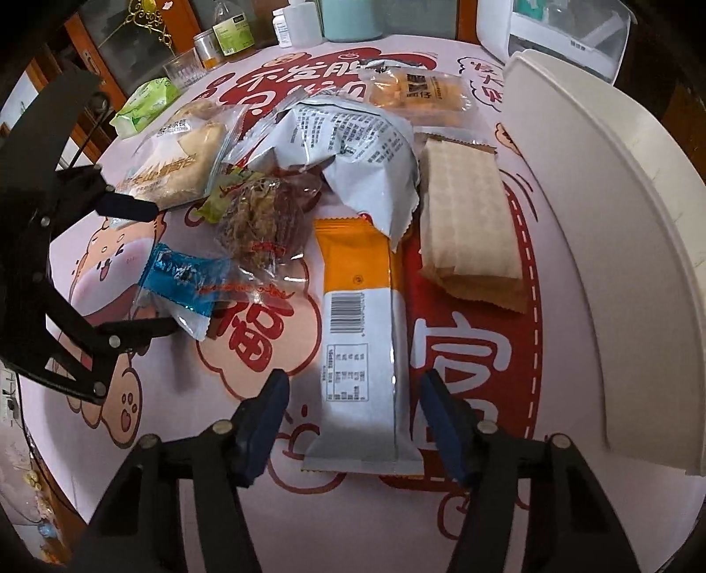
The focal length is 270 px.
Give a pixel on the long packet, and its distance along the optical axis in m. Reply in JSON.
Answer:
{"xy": [360, 353], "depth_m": 0.113}

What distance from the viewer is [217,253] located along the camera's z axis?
0.541 ft

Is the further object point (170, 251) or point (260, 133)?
point (170, 251)

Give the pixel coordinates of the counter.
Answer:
[640,492]

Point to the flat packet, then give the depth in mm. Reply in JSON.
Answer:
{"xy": [468, 225], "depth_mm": 135}

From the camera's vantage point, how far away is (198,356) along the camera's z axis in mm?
141

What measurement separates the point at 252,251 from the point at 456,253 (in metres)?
0.11

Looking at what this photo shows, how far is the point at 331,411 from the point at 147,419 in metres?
0.13

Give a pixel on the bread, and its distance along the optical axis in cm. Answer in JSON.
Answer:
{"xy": [187, 163], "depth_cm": 17.3}

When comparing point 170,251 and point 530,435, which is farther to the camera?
point 170,251

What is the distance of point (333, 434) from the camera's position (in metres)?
0.10

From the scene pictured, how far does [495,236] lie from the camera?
13.3 cm

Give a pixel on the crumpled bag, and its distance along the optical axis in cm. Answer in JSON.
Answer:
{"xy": [358, 154], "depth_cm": 11.2}

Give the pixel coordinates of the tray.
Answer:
[618, 247]

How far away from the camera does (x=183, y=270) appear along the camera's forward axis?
0.462 ft

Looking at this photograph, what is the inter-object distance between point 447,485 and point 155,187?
29.7 cm

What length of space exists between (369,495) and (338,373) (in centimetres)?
6.5

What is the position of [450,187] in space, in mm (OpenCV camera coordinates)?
(58, -70, 145)

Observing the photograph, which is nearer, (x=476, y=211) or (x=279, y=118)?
(x=279, y=118)

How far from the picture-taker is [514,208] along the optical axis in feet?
0.51

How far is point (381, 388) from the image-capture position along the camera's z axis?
10.6 cm

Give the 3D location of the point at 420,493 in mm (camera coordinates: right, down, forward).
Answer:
(33, 92, 105)

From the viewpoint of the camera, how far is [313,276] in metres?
0.15
